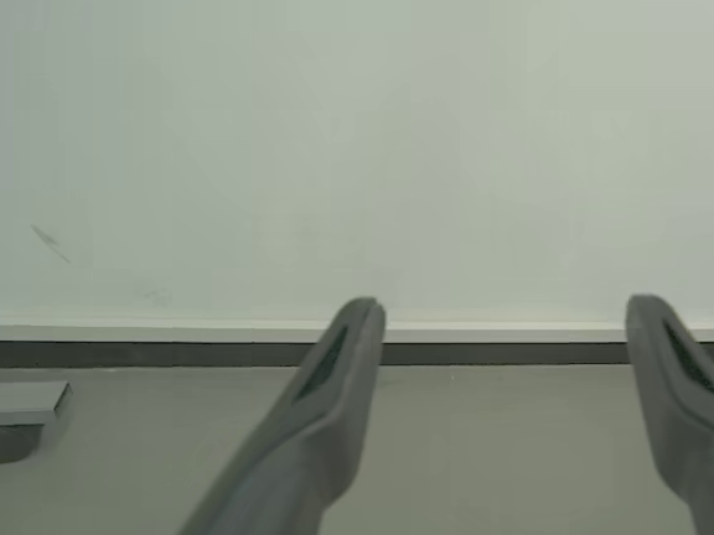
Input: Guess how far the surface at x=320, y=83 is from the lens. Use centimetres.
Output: 59.5 centimetres
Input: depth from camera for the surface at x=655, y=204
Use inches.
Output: 25.1 inches
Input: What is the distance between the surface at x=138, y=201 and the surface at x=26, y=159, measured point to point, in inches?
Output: 4.2 inches
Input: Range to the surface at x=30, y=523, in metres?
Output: 0.630 metres
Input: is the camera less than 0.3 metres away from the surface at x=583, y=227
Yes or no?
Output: no
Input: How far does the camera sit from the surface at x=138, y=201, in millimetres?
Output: 679 millimetres
